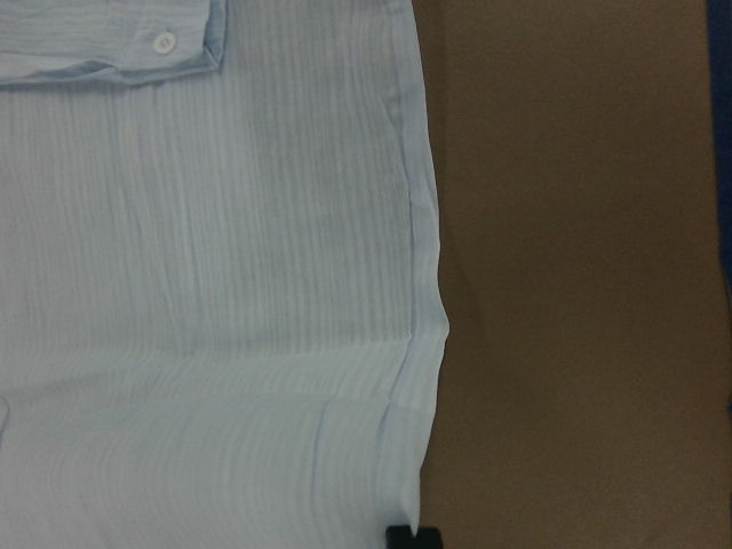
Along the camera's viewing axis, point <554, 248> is 0.240 metres out.
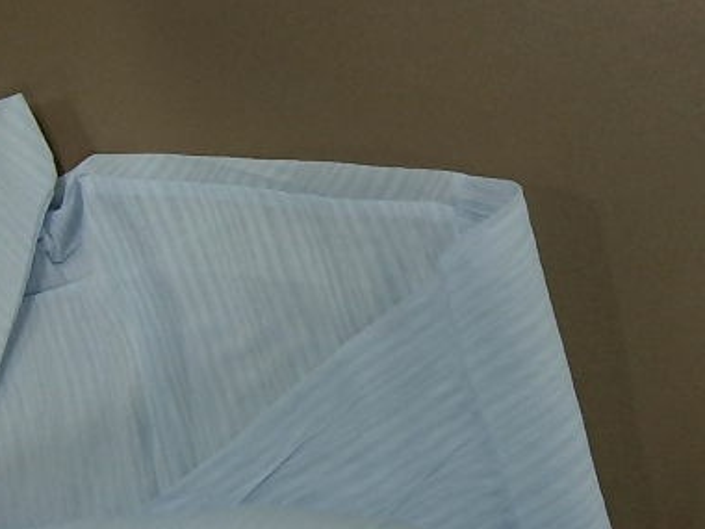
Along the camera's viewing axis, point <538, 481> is 0.264 metres out.
